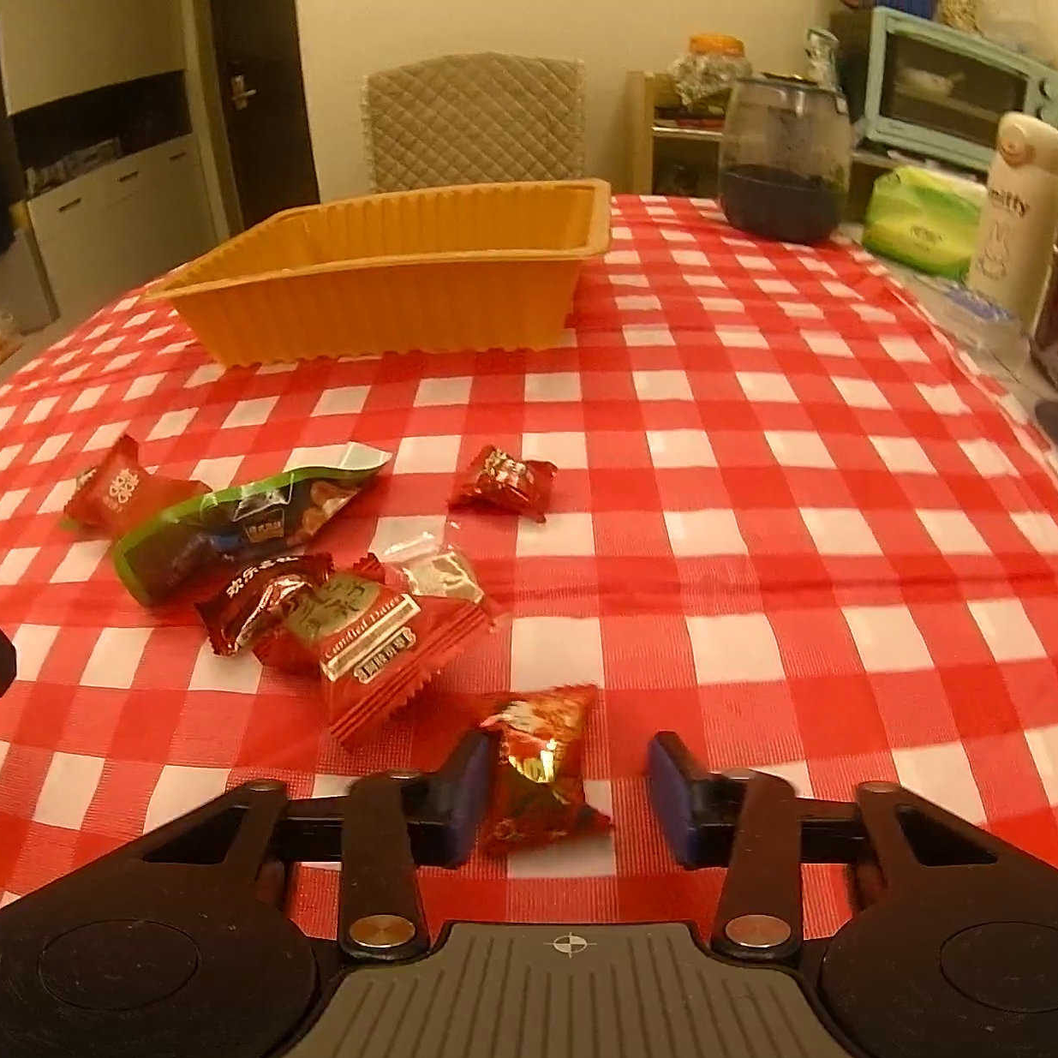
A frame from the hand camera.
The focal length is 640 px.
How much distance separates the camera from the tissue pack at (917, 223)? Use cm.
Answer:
47.5 cm.
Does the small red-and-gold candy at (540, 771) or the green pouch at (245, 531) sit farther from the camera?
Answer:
The green pouch.
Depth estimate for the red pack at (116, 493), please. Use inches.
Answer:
8.8 in.
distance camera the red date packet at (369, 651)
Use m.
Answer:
0.159 m.
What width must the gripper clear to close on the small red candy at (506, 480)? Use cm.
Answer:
2.2 cm.
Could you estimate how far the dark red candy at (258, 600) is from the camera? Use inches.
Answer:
7.7 in.
